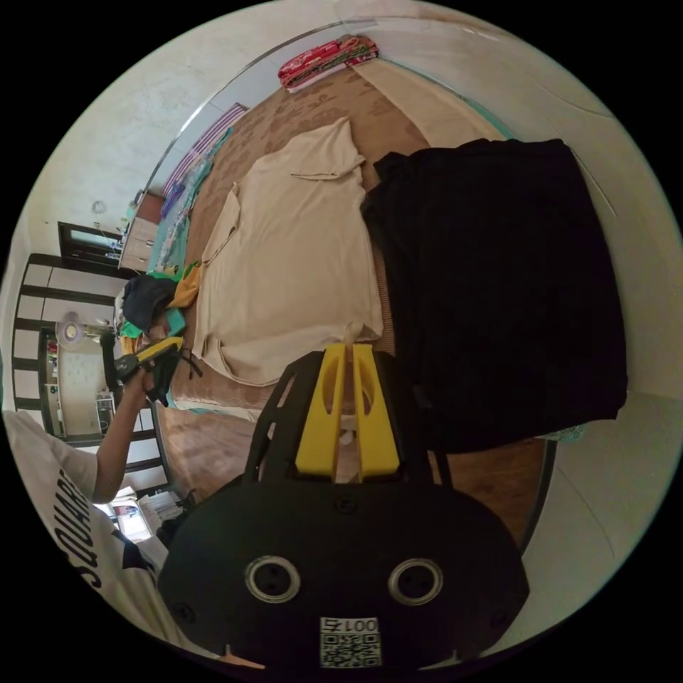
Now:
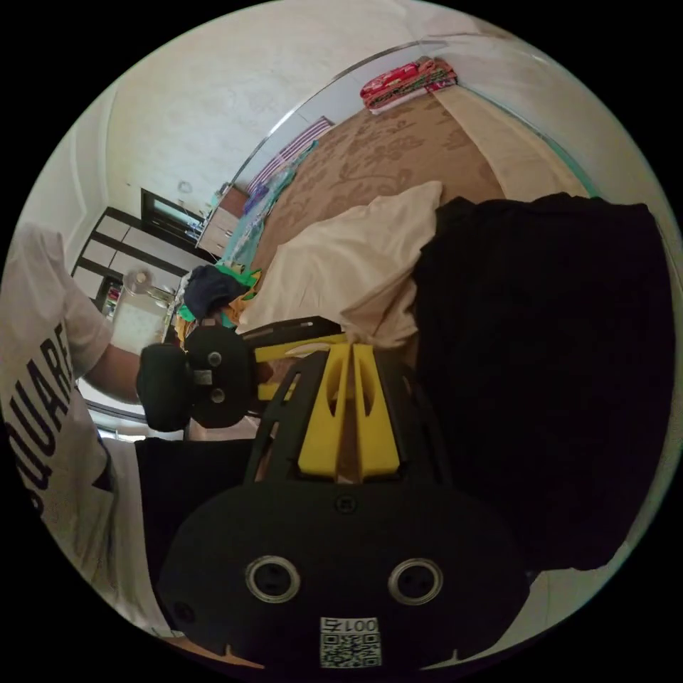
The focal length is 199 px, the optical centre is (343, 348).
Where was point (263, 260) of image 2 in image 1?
[197, 252]
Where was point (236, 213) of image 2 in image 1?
[154, 219]
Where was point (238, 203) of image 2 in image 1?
[155, 208]
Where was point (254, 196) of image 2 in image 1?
[170, 197]
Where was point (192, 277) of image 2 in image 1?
[127, 293]
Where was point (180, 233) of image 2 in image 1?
[100, 259]
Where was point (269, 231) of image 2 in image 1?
[197, 224]
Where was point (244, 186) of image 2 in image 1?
[158, 190]
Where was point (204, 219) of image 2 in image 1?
[122, 235]
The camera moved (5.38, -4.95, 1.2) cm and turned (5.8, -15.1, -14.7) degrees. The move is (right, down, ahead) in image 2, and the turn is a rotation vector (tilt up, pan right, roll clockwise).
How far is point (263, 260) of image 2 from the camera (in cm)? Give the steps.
Match in image 1: (197, 252)
Lens distortion: too large to triangulate
Depth ≈ 82.4 cm
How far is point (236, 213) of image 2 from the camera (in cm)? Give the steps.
Match in image 1: (154, 219)
Lens distortion: too large to triangulate
Depth ≈ 202.0 cm
